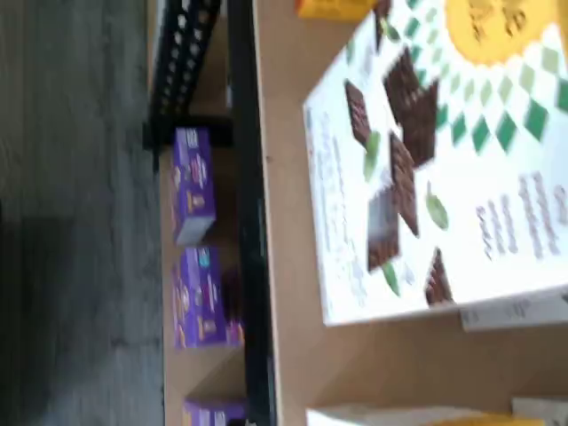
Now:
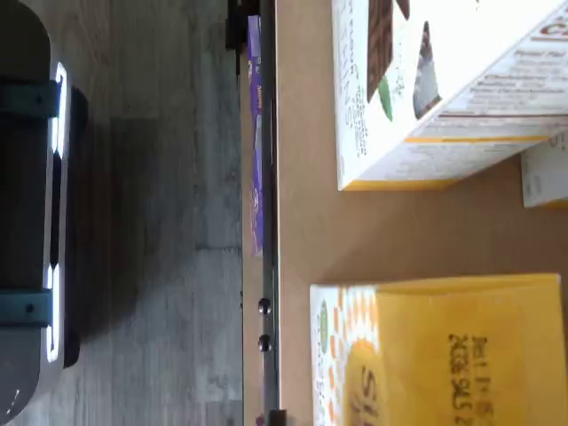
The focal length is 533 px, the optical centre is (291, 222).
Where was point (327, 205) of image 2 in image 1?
[318, 337]
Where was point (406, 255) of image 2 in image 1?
[380, 375]
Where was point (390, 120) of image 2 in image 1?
[398, 295]
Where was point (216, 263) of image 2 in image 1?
[134, 359]
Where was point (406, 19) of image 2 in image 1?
[416, 236]
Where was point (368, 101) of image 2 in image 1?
[368, 272]
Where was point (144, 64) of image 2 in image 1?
[58, 161]
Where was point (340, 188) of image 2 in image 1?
[327, 323]
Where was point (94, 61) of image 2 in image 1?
[5, 158]
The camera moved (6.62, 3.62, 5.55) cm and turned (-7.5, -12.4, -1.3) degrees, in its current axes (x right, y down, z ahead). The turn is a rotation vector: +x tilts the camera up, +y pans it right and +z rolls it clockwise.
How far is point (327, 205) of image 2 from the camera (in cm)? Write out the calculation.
In image 1: (318, 337)
Lens distortion: small
Without the rotation = (318, 337) rotated by (7.5, 12.4, 1.3) degrees = (433, 270)
Parallax in x = 433 - 327 = 106 px
Pixels from centre = 433 - 291 = 142 px
Depth = (focal length × move right - pixels from centre × move ahead) / parallax = (533 × 6.62 - 142 × 5.55) / 106 = (3528.46 - 788.1) / 106 = 2740.36 / 106 = 25.9 cm
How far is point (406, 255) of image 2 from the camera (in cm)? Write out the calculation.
In image 1: (380, 375)
Lens distortion: small
Without the rotation = (380, 375) rotated by (7.5, 12.4, 1.3) degrees = (498, 312)
Parallax in x = 498 - 406 = 92 px
Pixels from centre = 498 - 291 = 207 px
Depth = (focal length × move right - pixels from centre × move ahead) / parallax = (533 × 6.62 - 207 × 5.55) / 92 = (3528.46 - 1148.85) / 92 = 2379.61 / 92 = 25.9 cm
